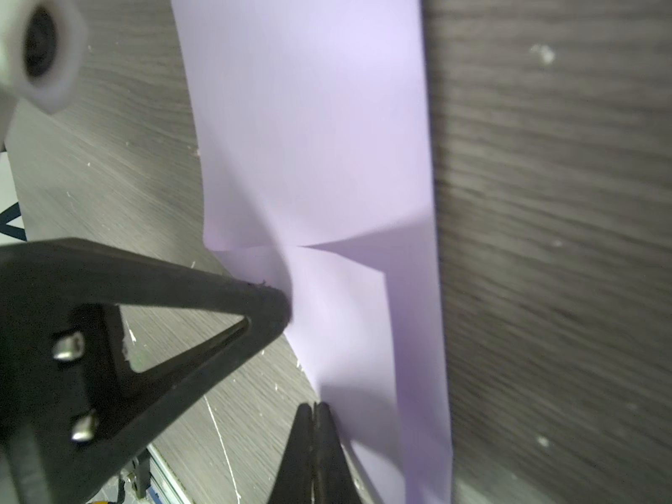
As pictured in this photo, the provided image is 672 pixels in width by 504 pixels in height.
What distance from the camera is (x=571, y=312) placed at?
65 mm

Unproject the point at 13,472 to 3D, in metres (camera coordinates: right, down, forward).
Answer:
(-0.077, 0.049, 0.062)

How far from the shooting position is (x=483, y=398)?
0.08 meters

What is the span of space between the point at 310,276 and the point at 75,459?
7.8cm

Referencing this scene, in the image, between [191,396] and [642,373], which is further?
[191,396]

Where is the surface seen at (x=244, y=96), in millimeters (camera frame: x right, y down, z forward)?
(-30, -47, 91)

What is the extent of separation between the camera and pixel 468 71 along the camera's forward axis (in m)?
0.07

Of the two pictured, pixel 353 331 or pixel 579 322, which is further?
pixel 353 331

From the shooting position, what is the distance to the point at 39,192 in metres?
0.29

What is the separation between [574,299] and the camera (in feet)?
0.21

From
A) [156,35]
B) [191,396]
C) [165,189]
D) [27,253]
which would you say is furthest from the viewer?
[165,189]

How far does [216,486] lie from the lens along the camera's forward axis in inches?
7.43

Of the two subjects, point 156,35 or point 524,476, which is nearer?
point 524,476

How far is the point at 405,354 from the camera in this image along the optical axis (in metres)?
0.09

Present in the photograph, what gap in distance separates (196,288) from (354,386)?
6.1 centimetres

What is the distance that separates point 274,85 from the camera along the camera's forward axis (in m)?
0.08

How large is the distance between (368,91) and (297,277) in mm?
61

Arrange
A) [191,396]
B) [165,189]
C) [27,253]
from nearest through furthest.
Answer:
1. [27,253]
2. [191,396]
3. [165,189]

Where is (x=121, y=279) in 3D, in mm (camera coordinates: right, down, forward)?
(-59, 7, 74)

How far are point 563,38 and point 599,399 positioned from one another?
0.07 metres

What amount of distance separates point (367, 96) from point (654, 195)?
0.06m

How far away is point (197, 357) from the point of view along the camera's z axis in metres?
0.10
